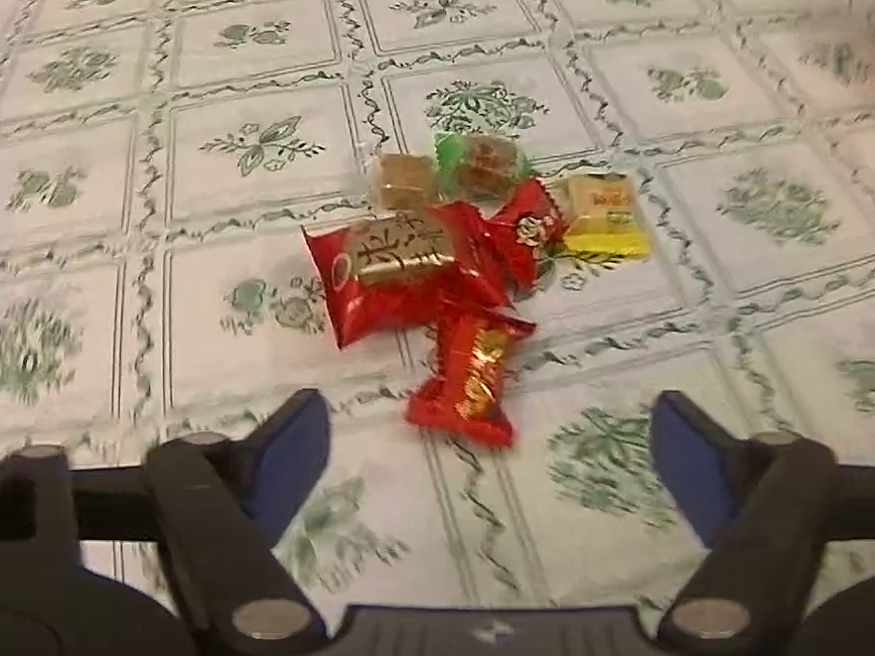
Operator: If you removed whichever of the yellow packet at <603, 217> or the large red foil packet at <387, 274> is further right in the image, which would remain?
Robot: The large red foil packet.
Operator: Which side of the frame, left or right, would you cut away to lose the large red foil packet at <387, 274> while keeping the yellow packet at <603, 217>?
Robot: Left.
